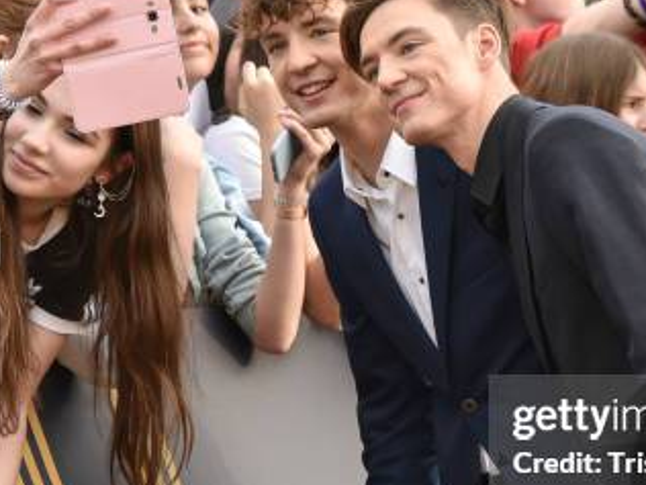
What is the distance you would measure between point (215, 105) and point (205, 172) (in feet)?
2.73

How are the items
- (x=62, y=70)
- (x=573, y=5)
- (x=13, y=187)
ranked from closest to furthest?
(x=62, y=70), (x=13, y=187), (x=573, y=5)

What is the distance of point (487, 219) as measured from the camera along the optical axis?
566 centimetres

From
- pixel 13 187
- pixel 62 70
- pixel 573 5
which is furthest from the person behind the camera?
pixel 573 5

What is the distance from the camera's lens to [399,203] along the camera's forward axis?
615 centimetres

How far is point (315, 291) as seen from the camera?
719cm

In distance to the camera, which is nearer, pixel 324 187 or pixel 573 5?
pixel 324 187

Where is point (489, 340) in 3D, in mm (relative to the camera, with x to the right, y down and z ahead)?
(339, 200, 5894)

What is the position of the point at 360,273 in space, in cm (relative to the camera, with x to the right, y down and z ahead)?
(8, 7, 622)

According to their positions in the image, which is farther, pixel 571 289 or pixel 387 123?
pixel 387 123

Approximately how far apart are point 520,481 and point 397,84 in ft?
2.76

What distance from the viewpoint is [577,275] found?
540 cm

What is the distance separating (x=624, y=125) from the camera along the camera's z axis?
544 cm

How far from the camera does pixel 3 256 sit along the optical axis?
623 centimetres

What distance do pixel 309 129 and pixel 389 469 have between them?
864 millimetres

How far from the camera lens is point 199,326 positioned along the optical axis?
6.96 meters

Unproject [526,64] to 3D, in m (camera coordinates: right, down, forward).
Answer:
(0.51, -0.44, 7.21)

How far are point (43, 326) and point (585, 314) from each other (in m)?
1.47

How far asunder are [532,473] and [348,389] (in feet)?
4.96

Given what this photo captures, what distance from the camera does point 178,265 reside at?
664 cm

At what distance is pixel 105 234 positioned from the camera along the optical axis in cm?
631

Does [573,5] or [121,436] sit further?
[573,5]

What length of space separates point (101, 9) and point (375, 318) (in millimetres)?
1270
